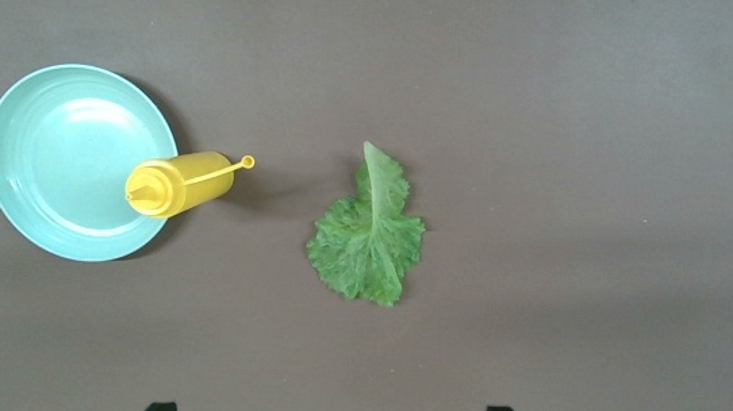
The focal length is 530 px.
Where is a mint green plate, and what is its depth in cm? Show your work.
Pixel: (71, 158)
Edge pixels: (62, 255), (94, 66)
Apparent size = sqrt((94 - 62)^2 + (255 - 66)^2) = 192 px
Real size ≈ 19.8 cm
Depth = focal length * real size / apparent size = 530 * 19.8 / 192 = 54.7 cm
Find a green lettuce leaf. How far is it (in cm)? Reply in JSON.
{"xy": [369, 239], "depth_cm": 54.6}
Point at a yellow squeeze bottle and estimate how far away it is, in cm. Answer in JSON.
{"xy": [177, 185], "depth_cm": 40.7}
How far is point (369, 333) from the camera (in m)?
0.58
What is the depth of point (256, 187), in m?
0.55
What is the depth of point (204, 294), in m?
0.58
